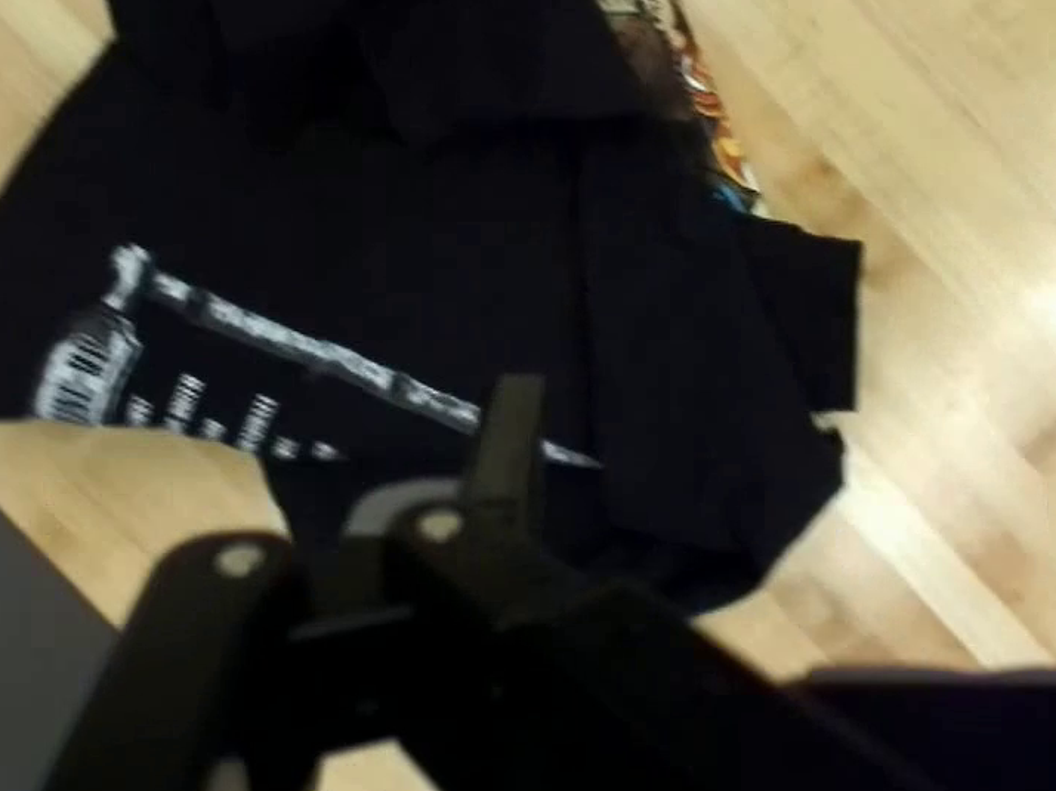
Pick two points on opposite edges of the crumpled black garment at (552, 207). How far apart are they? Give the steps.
Actual span ≈ 35.4 cm
Opposite edges: (89, 74), (858, 295)
Span in the image = √((858 − 89)² + (295 − 74)²) = 800 px
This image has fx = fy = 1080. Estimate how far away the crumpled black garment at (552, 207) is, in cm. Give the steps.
Depth = focal length × actual span / span in the image = 1080 × 35.4 / 800 = 47.8 cm
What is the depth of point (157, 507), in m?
0.528
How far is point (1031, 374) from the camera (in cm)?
49.8
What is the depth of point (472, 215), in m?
0.451
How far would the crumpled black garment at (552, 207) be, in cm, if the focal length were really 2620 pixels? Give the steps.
Depth = focal length × actual span / span in the image = 2620 × 35.4 / 800 = 115.9 cm
